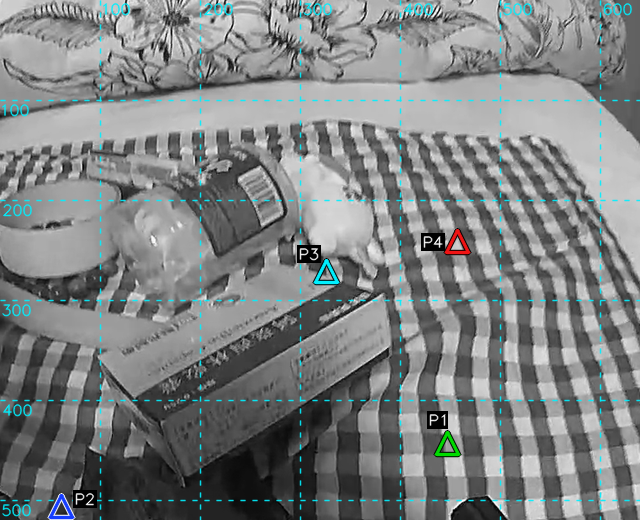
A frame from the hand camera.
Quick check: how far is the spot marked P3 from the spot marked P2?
The distance is about 0.183 meters.

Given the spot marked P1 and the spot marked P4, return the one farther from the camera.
It's the spot marked P4.

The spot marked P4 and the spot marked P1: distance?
approx 0.130 meters

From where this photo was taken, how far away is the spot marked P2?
Depth: 0.176 meters.

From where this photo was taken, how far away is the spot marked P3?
Roughly 0.290 meters.

